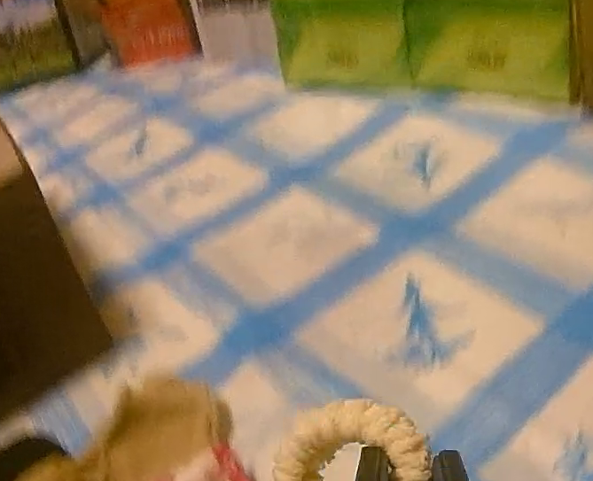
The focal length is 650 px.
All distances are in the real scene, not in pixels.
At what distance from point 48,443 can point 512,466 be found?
214mm

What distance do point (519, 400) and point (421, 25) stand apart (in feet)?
1.101

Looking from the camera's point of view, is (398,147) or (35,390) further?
(398,147)

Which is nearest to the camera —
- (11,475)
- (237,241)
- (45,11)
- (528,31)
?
(11,475)

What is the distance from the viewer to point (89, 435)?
1.005 feet

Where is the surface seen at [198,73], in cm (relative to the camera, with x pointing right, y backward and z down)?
(-10.8, -69.2, -17.9)

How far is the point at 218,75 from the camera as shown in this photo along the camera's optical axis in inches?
26.48

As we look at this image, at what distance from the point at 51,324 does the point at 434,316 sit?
19.6 centimetres

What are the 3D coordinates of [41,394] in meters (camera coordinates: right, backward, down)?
(-0.142, -0.337, 0.080)

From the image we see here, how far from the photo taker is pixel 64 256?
1.046ft

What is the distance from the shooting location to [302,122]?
0.525 m

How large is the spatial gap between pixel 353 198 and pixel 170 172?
0.168m

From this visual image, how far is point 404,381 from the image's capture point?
0.285 meters

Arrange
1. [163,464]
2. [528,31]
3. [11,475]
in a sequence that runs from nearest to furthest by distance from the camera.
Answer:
[163,464]
[11,475]
[528,31]

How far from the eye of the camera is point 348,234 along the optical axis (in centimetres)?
38.6

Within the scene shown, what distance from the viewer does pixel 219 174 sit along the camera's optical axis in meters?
0.487

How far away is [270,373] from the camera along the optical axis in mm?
311

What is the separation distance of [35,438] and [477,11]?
408mm

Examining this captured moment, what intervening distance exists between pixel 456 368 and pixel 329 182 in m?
0.189

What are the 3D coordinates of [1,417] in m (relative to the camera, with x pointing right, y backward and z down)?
(-0.164, -0.327, 0.091)

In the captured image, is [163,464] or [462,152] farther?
[462,152]

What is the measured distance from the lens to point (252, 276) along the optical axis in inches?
14.78

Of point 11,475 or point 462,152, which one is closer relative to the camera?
point 11,475
